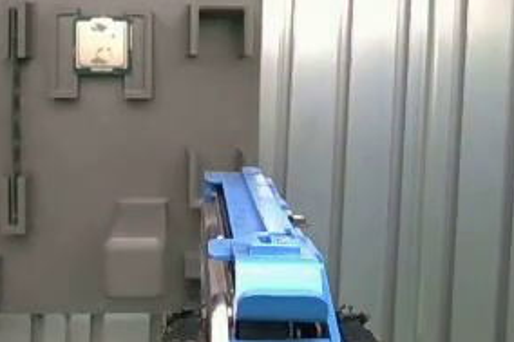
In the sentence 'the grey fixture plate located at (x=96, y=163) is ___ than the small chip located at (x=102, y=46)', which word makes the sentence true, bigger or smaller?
bigger

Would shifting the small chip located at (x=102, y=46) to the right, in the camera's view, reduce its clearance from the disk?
yes

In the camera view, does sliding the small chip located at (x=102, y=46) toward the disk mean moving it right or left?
right

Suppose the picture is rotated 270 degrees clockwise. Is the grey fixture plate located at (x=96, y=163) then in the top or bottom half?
bottom

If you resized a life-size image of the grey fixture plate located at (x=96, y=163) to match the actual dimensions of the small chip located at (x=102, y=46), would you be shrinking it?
yes

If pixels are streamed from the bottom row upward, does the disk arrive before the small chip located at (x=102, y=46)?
yes

